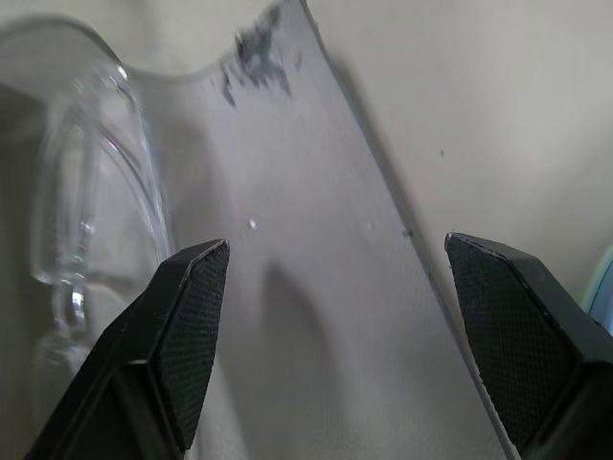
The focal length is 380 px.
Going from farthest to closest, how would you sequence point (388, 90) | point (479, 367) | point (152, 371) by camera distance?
point (388, 90) > point (479, 367) > point (152, 371)

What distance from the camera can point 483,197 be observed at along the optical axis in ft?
0.458

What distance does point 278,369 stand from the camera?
0.119 meters

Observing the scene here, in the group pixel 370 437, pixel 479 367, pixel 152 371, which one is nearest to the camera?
pixel 152 371

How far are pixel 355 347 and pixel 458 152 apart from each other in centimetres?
8.4

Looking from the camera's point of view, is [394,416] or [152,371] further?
[394,416]

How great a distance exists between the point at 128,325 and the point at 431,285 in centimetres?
9.6

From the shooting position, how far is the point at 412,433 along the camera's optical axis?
0.116 meters

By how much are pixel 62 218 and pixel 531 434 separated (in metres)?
0.148

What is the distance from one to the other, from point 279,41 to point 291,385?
0.128m

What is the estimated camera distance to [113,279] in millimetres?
132

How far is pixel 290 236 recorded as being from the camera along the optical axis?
130 millimetres

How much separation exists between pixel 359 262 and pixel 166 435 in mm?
82

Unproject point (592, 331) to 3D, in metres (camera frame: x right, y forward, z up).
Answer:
(0.047, 0.060, -0.016)

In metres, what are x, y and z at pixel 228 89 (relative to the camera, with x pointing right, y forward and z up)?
(-0.028, 0.147, 0.055)

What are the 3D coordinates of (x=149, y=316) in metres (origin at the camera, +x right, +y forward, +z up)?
(-0.026, 0.065, -0.015)

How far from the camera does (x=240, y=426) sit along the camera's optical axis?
11.5cm

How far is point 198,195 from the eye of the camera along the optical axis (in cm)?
13.5

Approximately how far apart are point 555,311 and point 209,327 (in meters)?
0.065

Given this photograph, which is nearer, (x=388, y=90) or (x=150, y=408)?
(x=150, y=408)

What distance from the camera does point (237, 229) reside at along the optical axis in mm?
132

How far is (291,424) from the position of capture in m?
0.115

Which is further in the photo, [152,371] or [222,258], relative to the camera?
[222,258]
